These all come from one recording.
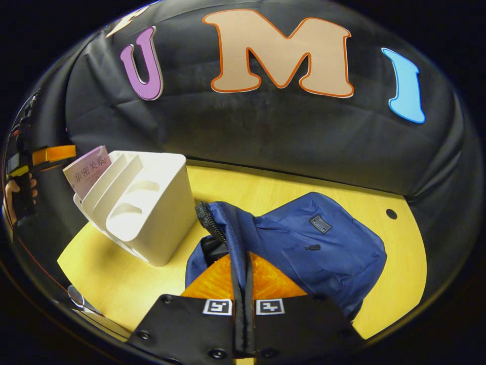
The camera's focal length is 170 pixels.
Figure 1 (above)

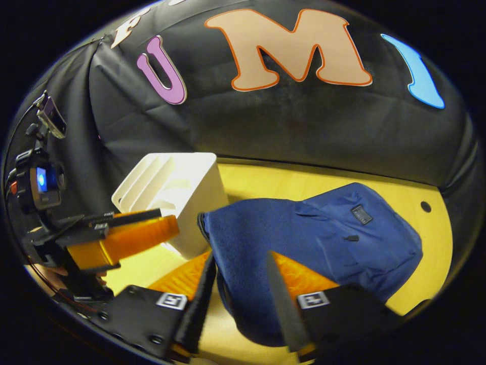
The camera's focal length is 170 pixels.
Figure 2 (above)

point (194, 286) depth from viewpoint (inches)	3
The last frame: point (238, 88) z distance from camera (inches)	15
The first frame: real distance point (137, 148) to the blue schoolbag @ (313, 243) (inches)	30
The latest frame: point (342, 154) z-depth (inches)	17
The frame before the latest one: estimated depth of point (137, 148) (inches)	24
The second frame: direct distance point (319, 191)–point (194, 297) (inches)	19
